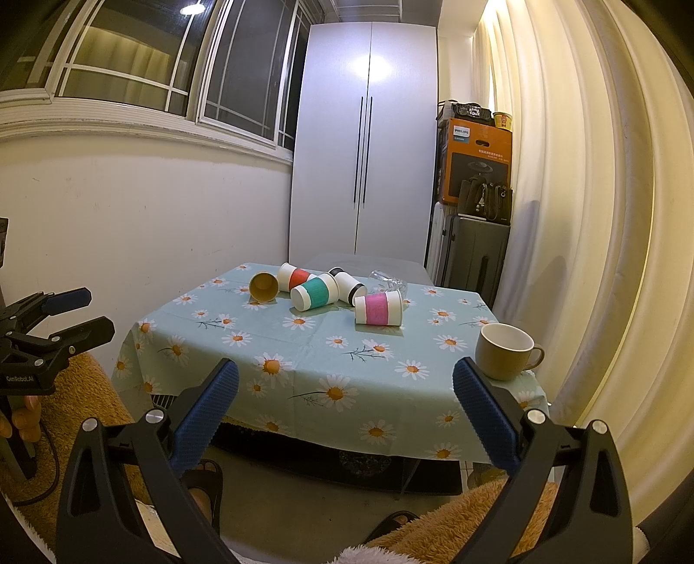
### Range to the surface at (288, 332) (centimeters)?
49.1 centimeters

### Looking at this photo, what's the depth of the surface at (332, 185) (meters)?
1.792 meters

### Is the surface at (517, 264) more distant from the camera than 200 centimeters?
no

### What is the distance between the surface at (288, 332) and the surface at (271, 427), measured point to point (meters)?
0.184 meters

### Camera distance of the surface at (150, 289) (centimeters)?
77.6 centimeters

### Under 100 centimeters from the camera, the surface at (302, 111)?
no

